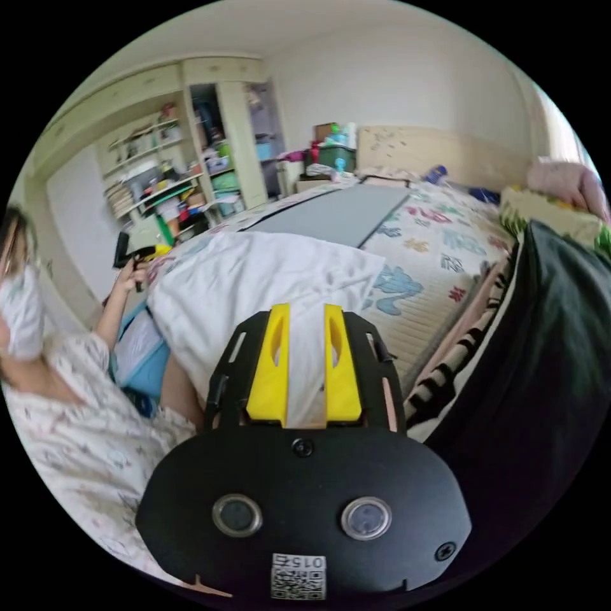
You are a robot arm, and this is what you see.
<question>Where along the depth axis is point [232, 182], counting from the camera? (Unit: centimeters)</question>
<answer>266.2 cm.</answer>
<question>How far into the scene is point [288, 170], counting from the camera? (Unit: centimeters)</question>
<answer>246.2 cm.</answer>
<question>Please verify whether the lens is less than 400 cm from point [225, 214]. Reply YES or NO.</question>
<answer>YES.</answer>
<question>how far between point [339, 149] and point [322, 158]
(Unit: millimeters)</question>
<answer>304 mm.</answer>
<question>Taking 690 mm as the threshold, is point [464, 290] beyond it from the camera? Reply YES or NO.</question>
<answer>NO.</answer>
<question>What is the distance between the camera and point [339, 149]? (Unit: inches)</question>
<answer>75.9 in.</answer>
